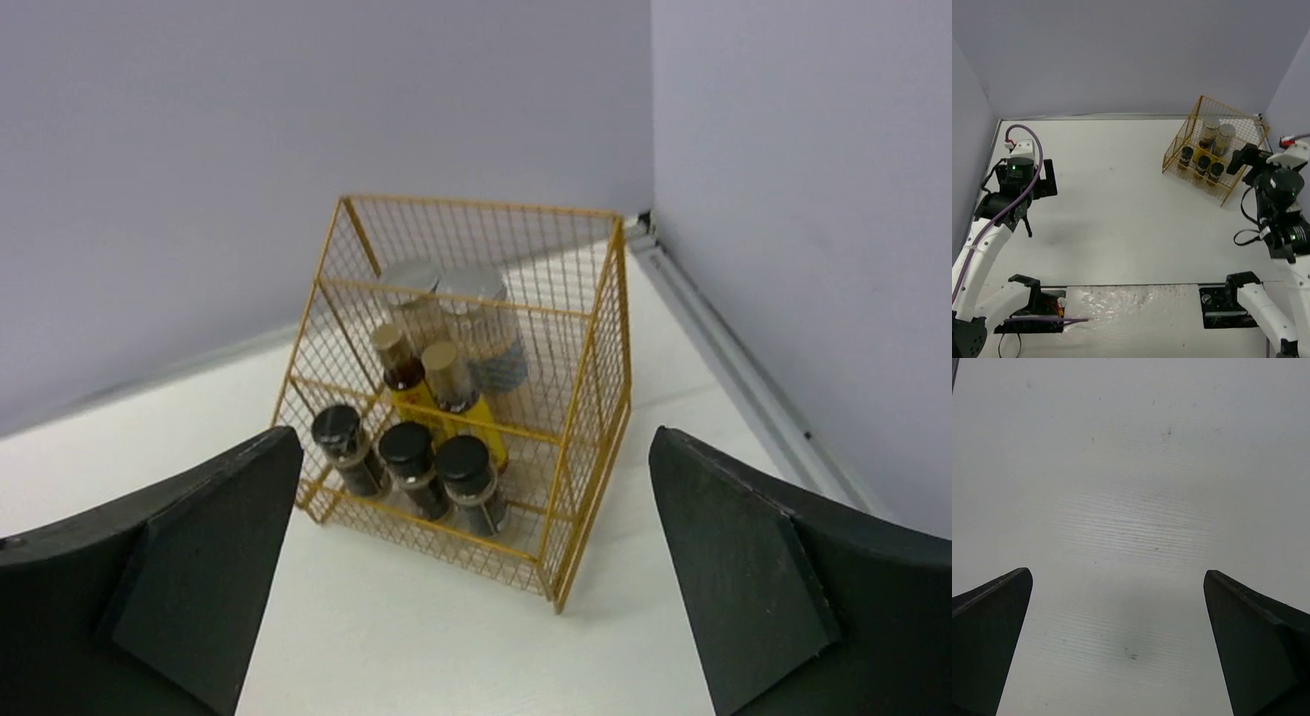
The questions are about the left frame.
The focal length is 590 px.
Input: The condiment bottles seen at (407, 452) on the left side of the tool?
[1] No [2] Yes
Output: 2
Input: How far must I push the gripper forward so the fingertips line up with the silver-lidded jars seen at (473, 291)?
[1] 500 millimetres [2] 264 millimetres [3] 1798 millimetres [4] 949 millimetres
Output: 2
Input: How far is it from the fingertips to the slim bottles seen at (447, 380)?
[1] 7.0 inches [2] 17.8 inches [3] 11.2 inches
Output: 3
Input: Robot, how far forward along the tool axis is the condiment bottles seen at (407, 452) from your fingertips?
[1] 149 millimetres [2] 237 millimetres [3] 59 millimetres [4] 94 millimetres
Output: 1
